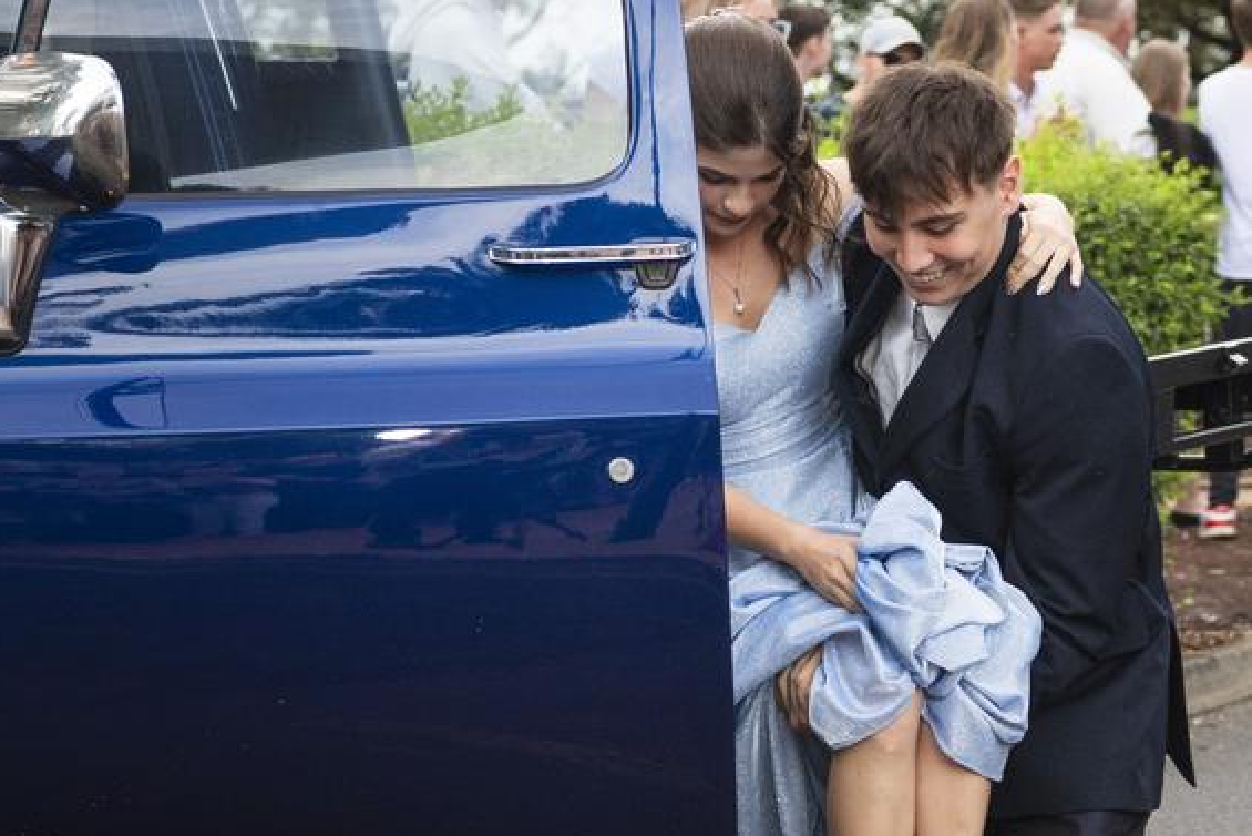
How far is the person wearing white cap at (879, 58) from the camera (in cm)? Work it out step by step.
Edges: (846, 100), (924, 45)
Physical size: about 29.9 cm
Apparent size = sqrt((924 - 846)^2 + (100 - 45)^2) = 95 px
Focal length: about 3100 px
Distance from the camera = focal length * physical size / apparent size = 3100 * 29.9 / 95 = 975.7 cm
